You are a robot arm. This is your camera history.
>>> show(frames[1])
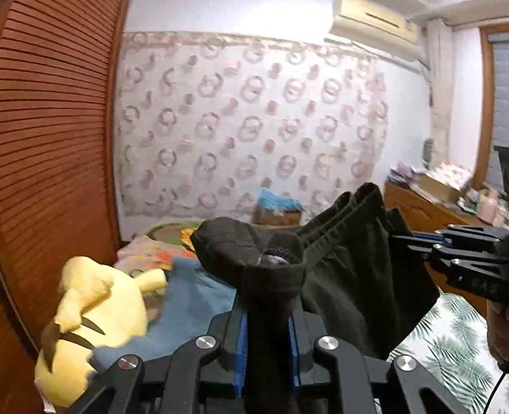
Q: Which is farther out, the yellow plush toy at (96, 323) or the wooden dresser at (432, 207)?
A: the wooden dresser
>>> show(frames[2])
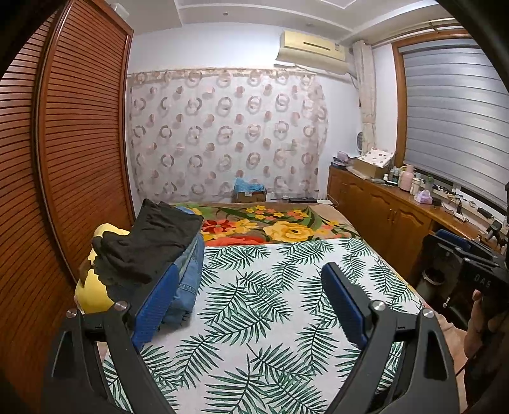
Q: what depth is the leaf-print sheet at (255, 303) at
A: ~1.1 feet
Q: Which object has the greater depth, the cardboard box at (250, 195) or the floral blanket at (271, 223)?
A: the cardboard box
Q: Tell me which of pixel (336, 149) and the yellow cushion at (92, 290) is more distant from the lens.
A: pixel (336, 149)
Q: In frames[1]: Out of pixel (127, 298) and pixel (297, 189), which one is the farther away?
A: pixel (297, 189)
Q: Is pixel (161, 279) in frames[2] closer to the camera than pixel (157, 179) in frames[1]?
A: yes
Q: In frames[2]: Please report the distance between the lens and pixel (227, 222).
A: ~4.0 feet
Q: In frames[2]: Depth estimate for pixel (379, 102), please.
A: ~5.0 feet
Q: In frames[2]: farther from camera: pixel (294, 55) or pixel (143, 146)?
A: pixel (143, 146)
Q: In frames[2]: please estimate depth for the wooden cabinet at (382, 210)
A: ~4.4 feet
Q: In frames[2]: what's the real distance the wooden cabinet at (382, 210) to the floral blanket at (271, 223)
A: ~3.2 feet
